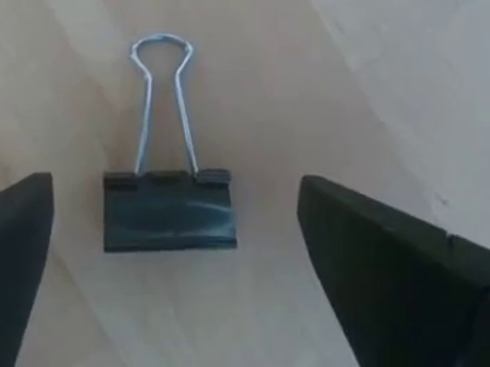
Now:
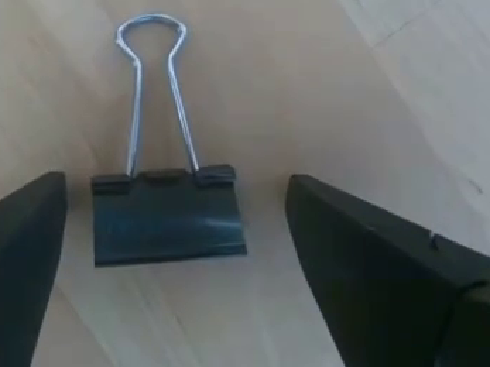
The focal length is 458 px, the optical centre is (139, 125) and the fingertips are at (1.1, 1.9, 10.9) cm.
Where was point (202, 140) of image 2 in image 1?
[202, 147]
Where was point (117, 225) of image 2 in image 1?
[125, 216]
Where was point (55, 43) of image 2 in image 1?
[78, 54]
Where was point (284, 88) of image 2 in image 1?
[275, 103]
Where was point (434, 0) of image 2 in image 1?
[407, 33]
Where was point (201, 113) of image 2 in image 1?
[201, 122]
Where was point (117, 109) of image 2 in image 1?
[129, 114]
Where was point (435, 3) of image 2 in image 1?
[408, 36]
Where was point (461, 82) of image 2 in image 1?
[429, 106]
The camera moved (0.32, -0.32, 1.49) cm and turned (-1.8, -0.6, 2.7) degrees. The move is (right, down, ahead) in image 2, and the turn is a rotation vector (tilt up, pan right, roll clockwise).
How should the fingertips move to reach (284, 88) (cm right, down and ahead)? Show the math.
Match in image 1: (275, 103)
Lens distortion: small
With the camera's turn undone = (275, 103) rotated by (1.8, 0.6, -2.7) degrees = (279, 82)
Shift in y = 82 - 88 = -6 px, too small to triangulate
Depth ~ 11.1 cm
Right of the camera = (x - centre x) * depth / focal length = (284 - 139) * 11.1 / 458 = 3.5 cm
Down from the camera = (y - centre y) * depth / focal length = (88 - 125) * 11.1 / 458 = -0.9 cm
Offset = (right, down, depth) - fingertips = (3.5, -0.9, 11.1) - (1.1, 1.9, 10.9) = (2.4, -2.8, 0.2) cm
Between the fingers? no
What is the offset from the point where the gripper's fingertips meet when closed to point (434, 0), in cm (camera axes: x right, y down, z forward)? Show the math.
Match in image 1: (407, 33)
Lens distortion: small
With the camera's turn undone = (407, 33) rotated by (1.8, 0.6, -2.7) degrees = (410, 4)
Shift in x = 410 - 434 = -24 px
Pixels from centre = 410 - 139 = 271 px
Depth = (focal length * move right - pixels from centre * move ahead) / shift = (458 * 0.32 - 271 * 1.49) / (-24) = (146.56 - 403.79) / (-24) = -257.23 / (-24) = 10.7 cm
Right of the camera = (x - centre x) * depth / focal length = (434 - 139) * 10.7 / 458 = 6.9 cm
Down from the camera = (y - centre y) * depth / focal length = (0 - 125) * 10.7 / 458 = -2.9 cm
Offset = (right, down, depth) - fingertips = (6.9, -2.9, 10.7) - (1.1, 1.9, 10.9) = (5.8, -4.8, -0.2) cm
Between the fingers? no
